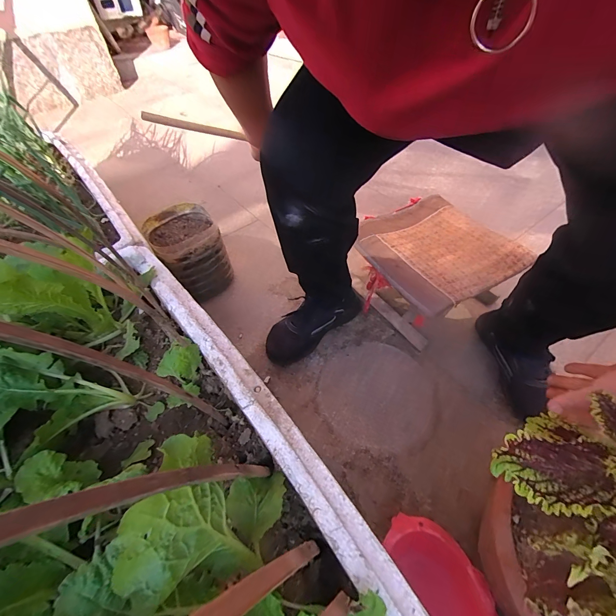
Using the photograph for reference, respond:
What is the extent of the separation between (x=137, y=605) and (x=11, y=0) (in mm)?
2546

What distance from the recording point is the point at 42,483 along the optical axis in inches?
9.80

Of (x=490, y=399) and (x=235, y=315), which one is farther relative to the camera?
(x=235, y=315)

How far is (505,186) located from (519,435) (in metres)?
1.094

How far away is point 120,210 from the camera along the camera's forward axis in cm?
61.6

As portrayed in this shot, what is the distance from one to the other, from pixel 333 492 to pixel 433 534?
11.63 inches

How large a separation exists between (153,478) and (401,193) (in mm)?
1152

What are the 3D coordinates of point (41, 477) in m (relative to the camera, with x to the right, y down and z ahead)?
(-0.211, 0.134, 0.250)

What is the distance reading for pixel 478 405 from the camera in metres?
0.615

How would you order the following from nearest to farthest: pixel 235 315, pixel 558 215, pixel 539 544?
pixel 539 544
pixel 235 315
pixel 558 215

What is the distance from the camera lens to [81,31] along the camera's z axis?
1.724m

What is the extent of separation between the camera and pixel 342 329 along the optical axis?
751 mm

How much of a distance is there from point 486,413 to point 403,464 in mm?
194

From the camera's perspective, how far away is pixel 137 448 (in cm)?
32.2

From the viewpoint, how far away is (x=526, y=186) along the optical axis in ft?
3.453

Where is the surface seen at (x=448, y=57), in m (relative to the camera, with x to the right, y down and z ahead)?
(0.076, -0.136, 0.172)

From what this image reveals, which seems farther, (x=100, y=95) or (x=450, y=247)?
(x=100, y=95)

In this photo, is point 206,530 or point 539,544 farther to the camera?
point 539,544

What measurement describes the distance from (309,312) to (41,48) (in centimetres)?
227.0

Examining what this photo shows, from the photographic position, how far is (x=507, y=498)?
14.01 inches

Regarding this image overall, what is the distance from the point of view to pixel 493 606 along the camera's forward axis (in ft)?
1.315

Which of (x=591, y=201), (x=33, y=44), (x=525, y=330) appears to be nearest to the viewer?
(x=591, y=201)

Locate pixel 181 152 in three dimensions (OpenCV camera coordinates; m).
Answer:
(-0.587, -0.721, 1.466)
